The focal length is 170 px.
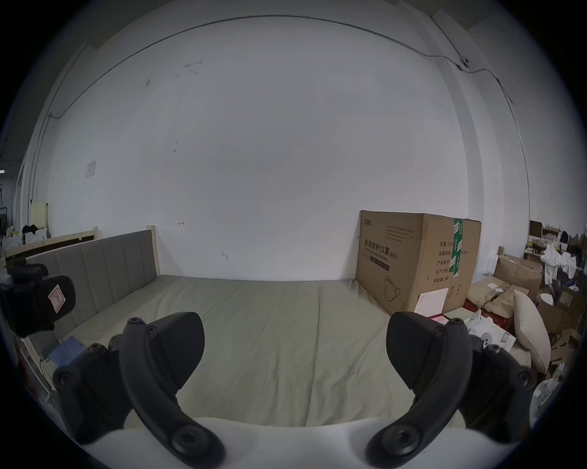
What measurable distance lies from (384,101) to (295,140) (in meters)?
0.835

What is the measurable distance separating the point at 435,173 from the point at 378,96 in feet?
2.601

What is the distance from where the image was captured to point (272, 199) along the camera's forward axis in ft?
3.545

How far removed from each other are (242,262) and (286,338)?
667mm

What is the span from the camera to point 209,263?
111.4cm

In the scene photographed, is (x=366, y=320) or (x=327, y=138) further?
(x=327, y=138)

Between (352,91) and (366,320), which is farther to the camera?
(352,91)

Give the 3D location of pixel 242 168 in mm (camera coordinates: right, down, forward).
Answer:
(-328, -427, 1038)

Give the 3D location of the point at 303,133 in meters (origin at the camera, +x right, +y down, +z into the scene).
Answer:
(0.066, -0.668, 1.023)

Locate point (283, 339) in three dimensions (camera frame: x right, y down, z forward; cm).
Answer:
(-3.8, 38.9, 57.3)

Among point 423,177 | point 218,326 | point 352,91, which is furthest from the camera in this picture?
point 423,177

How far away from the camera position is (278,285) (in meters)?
1.074

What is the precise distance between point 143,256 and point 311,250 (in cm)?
117.6

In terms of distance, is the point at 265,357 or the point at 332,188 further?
the point at 332,188

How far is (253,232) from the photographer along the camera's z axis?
1103 millimetres

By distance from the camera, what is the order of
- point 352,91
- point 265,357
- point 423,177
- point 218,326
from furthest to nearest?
1. point 423,177
2. point 352,91
3. point 218,326
4. point 265,357

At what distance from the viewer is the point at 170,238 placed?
3.499 feet

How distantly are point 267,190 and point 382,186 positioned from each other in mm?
794

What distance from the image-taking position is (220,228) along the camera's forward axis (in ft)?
3.560

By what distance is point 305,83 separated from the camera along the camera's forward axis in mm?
955

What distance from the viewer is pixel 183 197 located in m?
1.035

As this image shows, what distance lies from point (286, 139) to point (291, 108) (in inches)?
9.76

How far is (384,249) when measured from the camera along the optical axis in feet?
2.751
